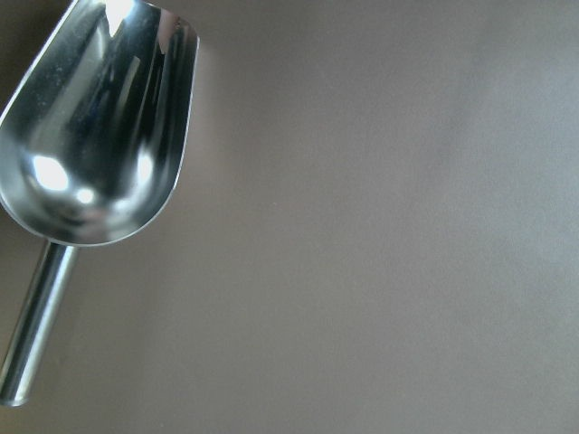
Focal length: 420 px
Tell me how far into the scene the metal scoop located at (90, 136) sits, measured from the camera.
~24.1 centimetres
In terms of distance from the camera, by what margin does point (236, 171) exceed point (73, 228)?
~4.2 centimetres
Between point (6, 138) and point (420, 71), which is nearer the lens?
Point (6, 138)
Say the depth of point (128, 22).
~24.2 centimetres
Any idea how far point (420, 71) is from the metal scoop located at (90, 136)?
~20.8 centimetres
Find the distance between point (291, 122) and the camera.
~27.1 centimetres
